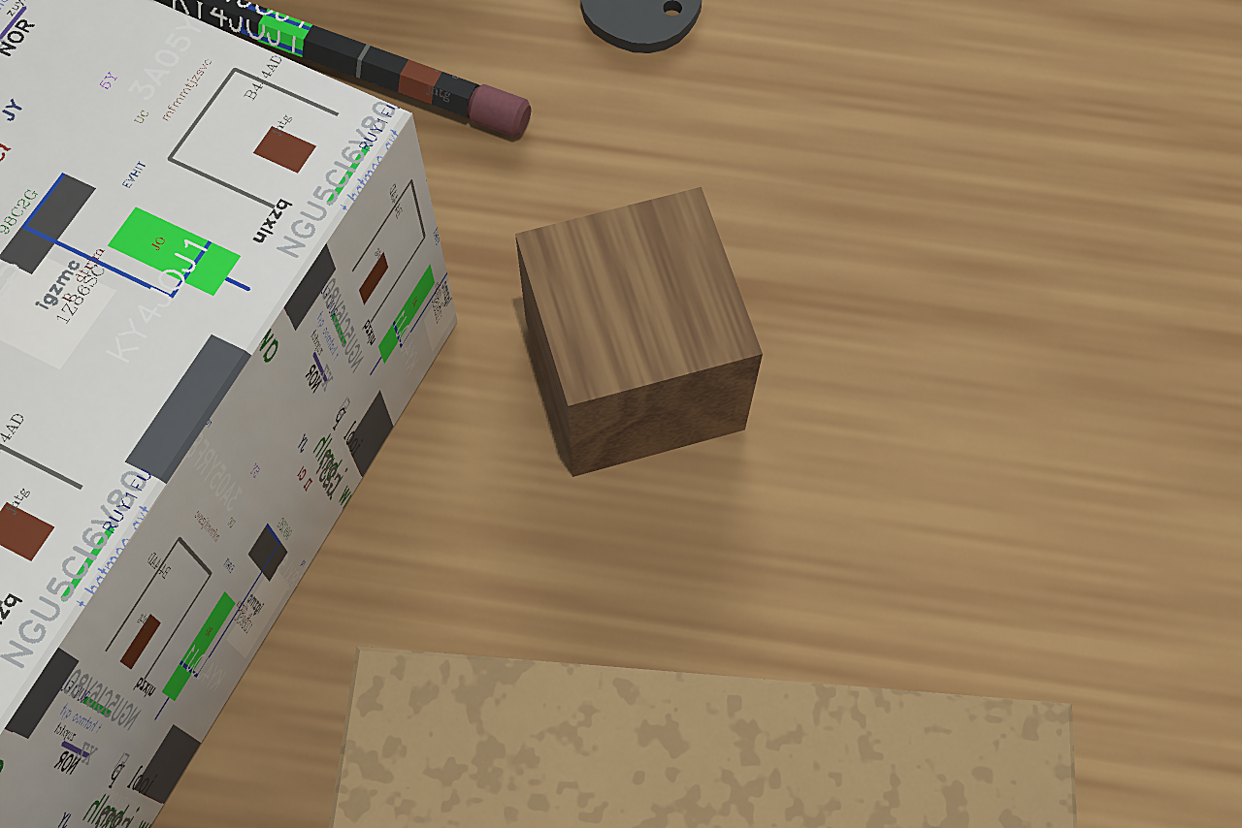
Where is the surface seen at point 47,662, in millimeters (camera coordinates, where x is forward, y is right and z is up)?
(180, -72, -31)

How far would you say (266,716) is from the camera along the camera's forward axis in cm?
24.6

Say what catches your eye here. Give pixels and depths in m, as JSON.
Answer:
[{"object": "cube", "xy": [638, 330], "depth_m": 0.238}]

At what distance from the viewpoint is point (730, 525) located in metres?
0.260

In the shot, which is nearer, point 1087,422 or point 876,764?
point 876,764

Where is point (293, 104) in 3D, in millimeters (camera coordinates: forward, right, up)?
(211, -48, 45)

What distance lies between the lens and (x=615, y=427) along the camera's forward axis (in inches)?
9.73

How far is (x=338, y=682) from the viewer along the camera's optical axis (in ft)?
0.816

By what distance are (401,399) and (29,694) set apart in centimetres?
9.9

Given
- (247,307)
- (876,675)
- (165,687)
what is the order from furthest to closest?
(876,675) → (165,687) → (247,307)

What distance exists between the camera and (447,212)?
28.5 centimetres

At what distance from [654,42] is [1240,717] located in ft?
0.559

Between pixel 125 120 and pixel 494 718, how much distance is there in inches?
4.04

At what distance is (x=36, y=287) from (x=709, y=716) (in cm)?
11.3

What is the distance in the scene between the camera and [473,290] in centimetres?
27.8

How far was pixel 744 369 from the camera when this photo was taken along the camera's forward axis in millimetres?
241

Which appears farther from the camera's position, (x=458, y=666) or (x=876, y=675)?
(x=876, y=675)

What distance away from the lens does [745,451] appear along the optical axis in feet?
0.872
